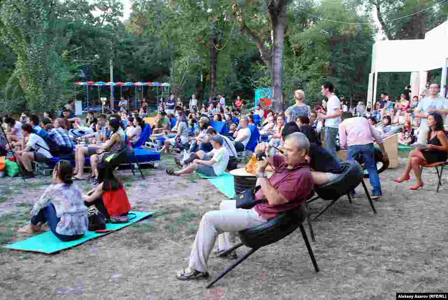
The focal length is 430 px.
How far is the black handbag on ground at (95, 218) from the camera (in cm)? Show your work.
Opposite edges: (93, 205), (93, 231)
Physical size ≈ 31.8 cm
Size in pixels = 231 - 205 = 26 px
Depth = focal length · physical size / size in pixels = 430 · 31.8 / 26 = 525.9 cm
